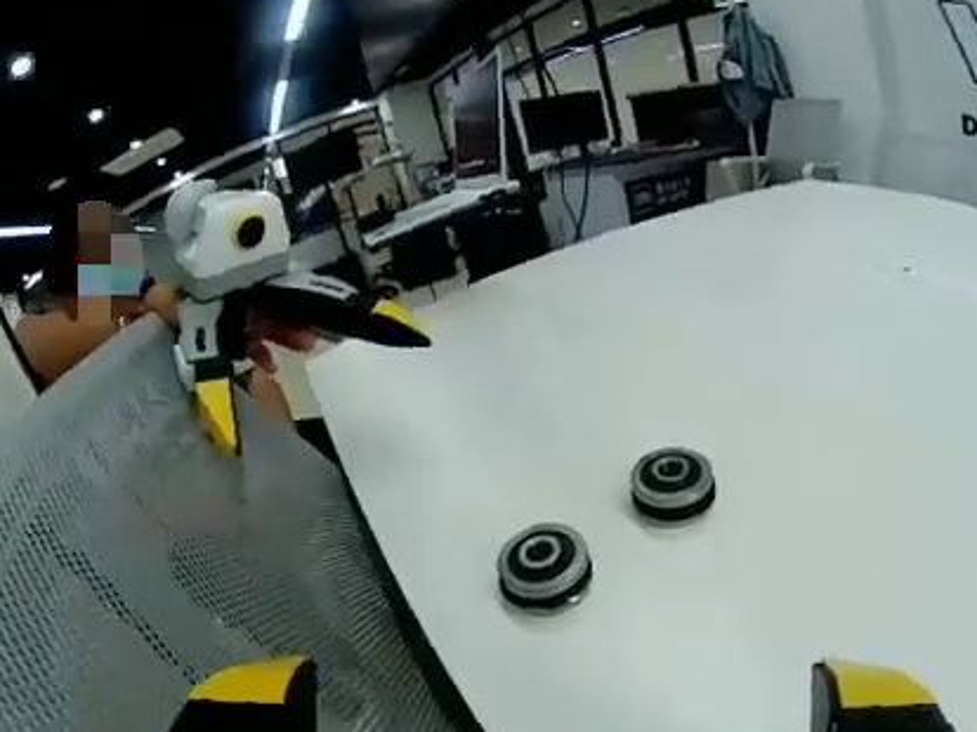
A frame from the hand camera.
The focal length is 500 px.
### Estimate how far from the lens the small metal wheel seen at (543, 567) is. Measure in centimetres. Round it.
21 centimetres.

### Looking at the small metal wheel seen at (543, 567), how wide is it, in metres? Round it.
0.04 metres.

